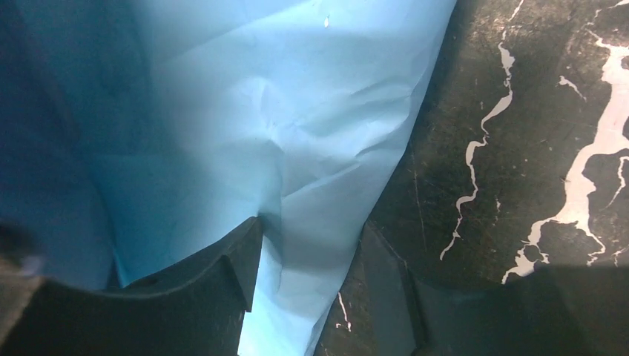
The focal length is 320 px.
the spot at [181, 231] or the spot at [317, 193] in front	spot at [317, 193]
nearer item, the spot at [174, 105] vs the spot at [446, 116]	spot at [446, 116]
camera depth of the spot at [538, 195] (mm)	124
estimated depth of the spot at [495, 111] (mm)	123
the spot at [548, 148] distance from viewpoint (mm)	118
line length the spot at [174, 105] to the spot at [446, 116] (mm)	136
